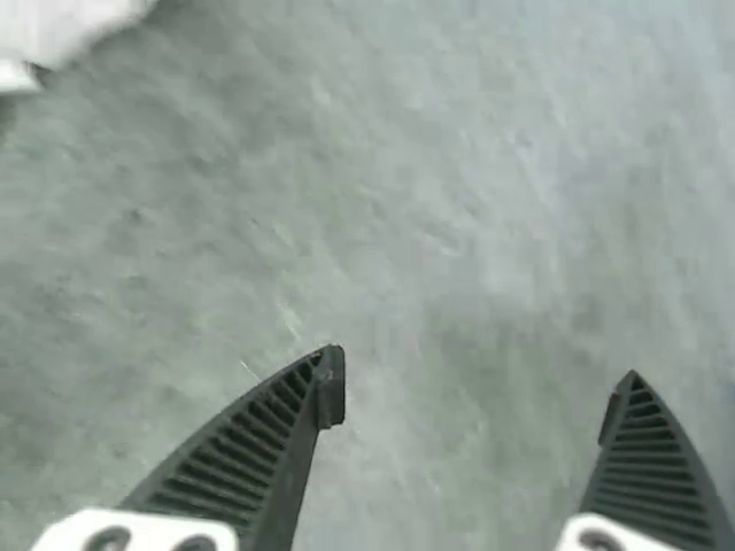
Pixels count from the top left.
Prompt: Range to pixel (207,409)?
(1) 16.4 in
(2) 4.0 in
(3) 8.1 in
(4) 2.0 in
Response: 3

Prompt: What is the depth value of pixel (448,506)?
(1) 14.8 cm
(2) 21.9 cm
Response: 2

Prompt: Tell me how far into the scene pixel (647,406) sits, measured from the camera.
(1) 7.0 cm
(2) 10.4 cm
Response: 2

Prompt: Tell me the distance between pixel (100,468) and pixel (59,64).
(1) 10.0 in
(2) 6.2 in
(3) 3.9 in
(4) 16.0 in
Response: 2

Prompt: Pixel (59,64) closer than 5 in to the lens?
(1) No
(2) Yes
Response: 1

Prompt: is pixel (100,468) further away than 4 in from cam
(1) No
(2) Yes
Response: 2

